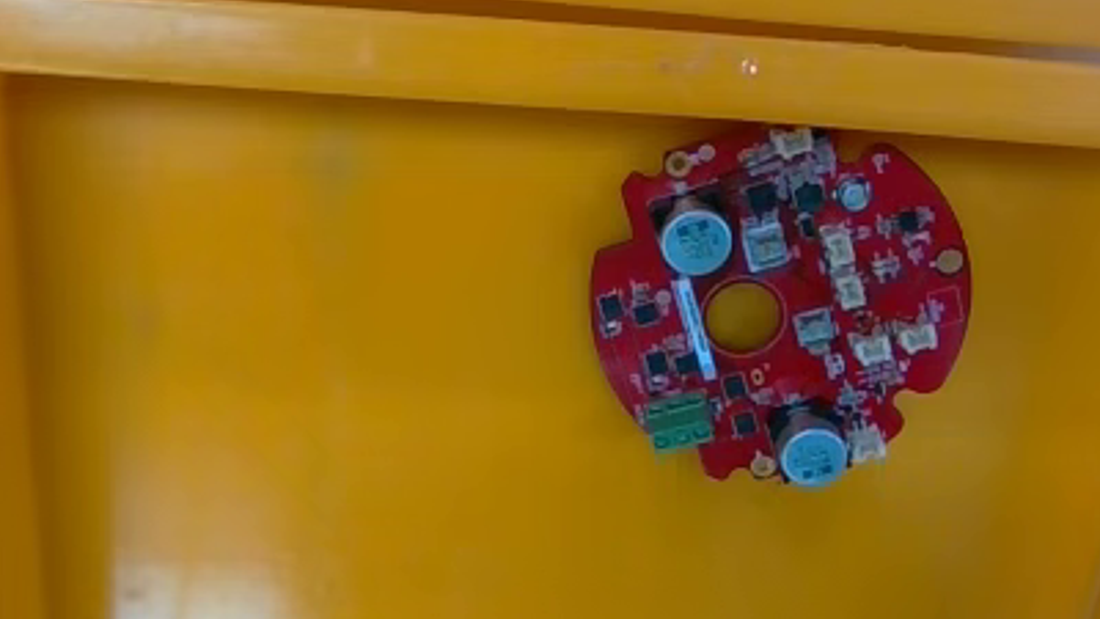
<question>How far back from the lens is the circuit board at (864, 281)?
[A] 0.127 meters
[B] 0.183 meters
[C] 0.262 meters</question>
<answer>C</answer>
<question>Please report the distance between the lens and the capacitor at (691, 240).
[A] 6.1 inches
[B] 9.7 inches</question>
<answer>B</answer>
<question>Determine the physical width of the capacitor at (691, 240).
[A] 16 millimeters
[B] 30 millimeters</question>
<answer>A</answer>
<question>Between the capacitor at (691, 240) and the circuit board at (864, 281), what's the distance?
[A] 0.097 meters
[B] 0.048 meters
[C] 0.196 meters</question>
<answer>B</answer>
